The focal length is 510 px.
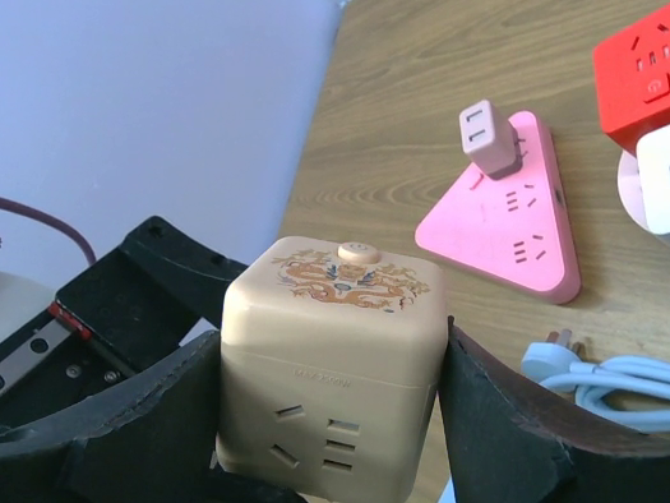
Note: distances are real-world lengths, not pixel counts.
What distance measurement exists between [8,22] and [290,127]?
38.3 centimetres

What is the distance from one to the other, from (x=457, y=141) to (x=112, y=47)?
0.482 metres

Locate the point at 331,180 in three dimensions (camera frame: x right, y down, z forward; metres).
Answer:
(-0.005, -0.093, 0.677)

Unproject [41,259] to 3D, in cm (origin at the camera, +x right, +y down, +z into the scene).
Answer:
(-38.4, 1.1, 66.5)

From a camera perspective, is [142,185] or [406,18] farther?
[142,185]

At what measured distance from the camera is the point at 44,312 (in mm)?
201

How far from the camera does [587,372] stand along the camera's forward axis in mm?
292

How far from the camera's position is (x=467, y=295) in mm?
424

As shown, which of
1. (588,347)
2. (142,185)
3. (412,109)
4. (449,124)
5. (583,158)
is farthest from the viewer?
(142,185)

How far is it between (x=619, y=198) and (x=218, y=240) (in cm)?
57.6

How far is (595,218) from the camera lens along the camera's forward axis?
34.7 cm

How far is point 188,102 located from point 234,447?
0.686 m

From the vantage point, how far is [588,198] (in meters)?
0.356

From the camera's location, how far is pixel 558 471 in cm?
6.0

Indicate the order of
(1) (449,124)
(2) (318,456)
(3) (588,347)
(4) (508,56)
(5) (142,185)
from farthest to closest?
(5) (142,185) > (1) (449,124) > (4) (508,56) > (3) (588,347) > (2) (318,456)

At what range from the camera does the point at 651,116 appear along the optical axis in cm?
24.4

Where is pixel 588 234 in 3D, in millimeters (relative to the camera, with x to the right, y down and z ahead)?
(178, -12, 348)

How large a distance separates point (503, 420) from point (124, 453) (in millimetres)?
63

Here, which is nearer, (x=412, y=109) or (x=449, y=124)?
(x=449, y=124)

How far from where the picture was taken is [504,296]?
0.393 metres

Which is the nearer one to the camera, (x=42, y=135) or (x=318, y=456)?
(x=318, y=456)

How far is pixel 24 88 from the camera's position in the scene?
639 mm

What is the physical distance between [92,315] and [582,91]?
373mm
